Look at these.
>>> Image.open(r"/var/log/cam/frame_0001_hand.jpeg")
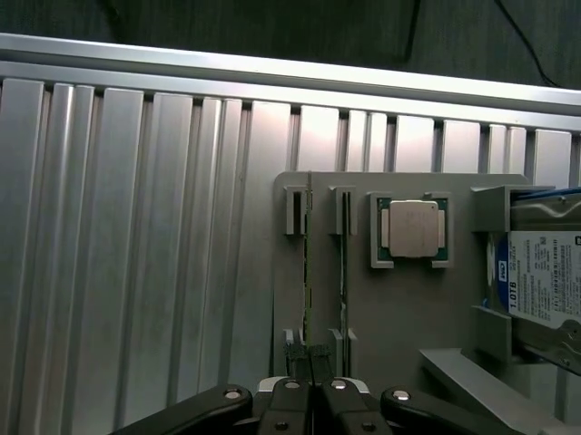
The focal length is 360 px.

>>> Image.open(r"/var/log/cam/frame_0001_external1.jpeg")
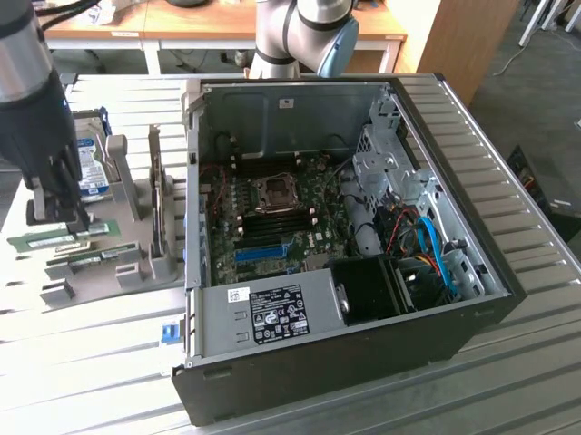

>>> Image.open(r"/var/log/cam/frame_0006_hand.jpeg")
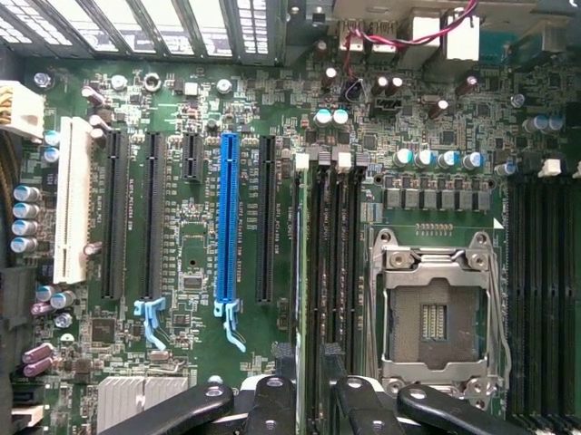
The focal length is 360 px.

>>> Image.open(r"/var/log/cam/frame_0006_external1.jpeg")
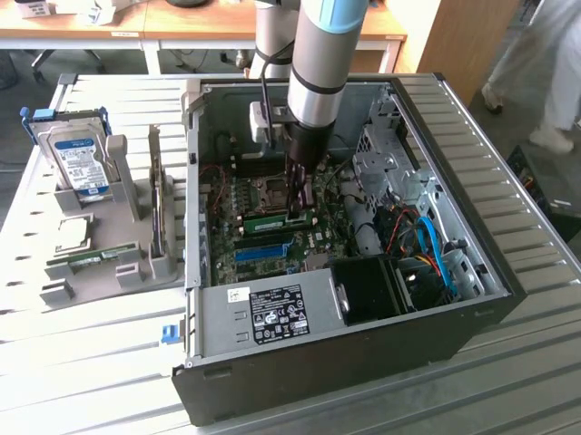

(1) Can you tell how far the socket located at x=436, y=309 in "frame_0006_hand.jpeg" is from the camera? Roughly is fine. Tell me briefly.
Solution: Depth: 202 mm.
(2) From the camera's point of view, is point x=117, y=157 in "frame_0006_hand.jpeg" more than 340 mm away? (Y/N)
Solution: N.
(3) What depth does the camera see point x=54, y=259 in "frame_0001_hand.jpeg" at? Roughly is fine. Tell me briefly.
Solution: Estimated at 279 mm.
